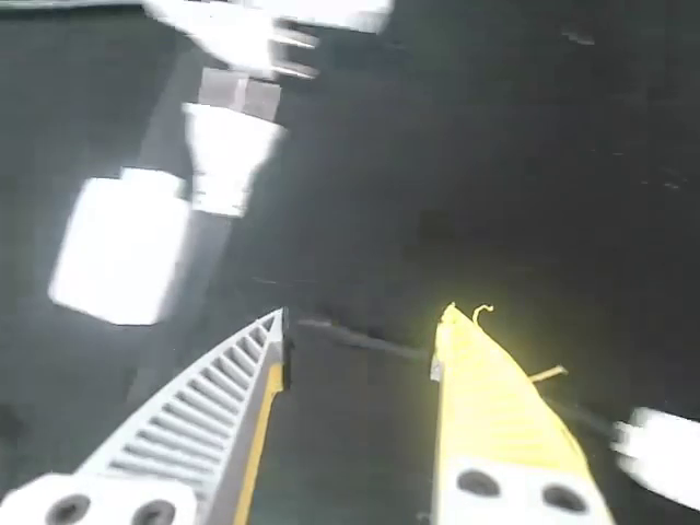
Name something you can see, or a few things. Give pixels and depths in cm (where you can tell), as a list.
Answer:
- thin black cable (361, 340)
- white block (121, 252): 17.7 cm
- white plug (231, 153): 18.2 cm

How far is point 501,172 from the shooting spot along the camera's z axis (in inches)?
7.64

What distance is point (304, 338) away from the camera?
0.646ft

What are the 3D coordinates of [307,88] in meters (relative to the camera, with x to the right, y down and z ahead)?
(-0.011, -0.065, 0.192)

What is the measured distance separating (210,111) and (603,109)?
15.0 cm

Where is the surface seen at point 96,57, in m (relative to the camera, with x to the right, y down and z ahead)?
(-0.092, -0.076, 0.192)

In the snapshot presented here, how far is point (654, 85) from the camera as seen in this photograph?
19.3cm

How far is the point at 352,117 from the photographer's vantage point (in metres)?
0.193

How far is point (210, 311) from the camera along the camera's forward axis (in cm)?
19.6

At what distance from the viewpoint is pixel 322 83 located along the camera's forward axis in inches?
7.58

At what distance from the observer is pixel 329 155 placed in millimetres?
194

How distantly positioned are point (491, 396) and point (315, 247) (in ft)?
0.365

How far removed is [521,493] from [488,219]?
137 mm

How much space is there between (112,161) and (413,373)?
144 mm

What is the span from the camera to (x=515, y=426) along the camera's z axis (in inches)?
3.42

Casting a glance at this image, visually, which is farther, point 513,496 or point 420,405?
point 420,405

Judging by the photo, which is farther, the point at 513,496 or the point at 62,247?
the point at 62,247
